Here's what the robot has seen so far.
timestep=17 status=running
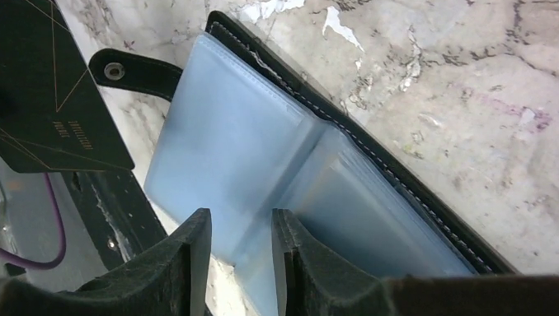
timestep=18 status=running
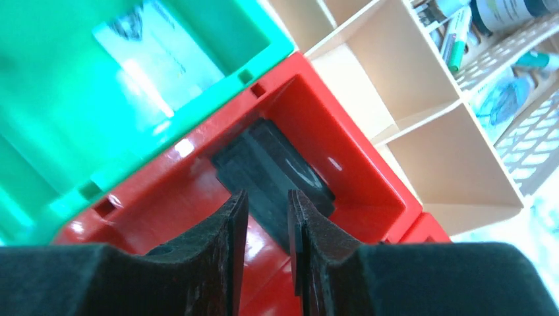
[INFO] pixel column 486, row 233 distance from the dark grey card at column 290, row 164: 8.6 inches
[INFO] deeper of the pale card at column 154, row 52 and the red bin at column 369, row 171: the pale card
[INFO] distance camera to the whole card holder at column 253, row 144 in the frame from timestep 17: 5.7 inches
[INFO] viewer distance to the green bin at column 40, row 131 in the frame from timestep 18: 7.2 inches
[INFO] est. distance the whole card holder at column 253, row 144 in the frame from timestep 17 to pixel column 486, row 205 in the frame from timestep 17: 3.3 inches
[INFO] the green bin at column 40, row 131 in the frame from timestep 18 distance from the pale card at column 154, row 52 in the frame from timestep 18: 3.6 inches
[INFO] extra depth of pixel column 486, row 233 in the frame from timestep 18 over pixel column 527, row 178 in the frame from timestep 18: 3.2 inches
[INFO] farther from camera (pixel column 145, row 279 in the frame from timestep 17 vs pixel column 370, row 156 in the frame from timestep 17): pixel column 370, row 156 in the frame from timestep 17
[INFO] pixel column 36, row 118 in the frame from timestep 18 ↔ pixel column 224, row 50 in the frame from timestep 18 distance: 5.1 inches
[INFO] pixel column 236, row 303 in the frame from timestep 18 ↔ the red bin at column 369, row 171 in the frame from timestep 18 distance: 4.1 inches
